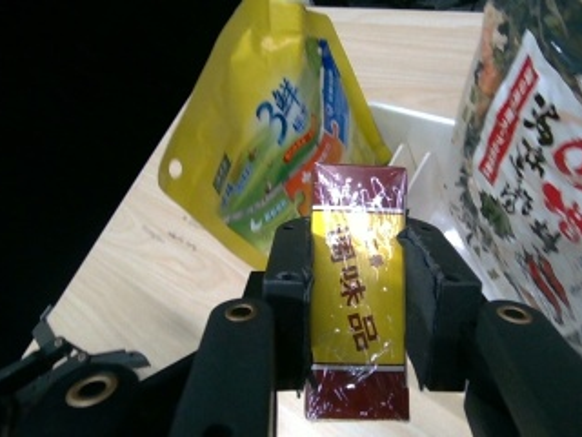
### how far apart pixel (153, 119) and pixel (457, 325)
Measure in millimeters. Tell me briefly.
~1198 millimeters

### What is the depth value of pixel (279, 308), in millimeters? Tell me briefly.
About 74 millimeters.

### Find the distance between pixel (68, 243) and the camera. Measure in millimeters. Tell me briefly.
Roughly 1061 millimeters from the viewpoint.

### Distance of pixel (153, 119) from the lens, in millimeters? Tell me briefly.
1152 millimeters from the camera.

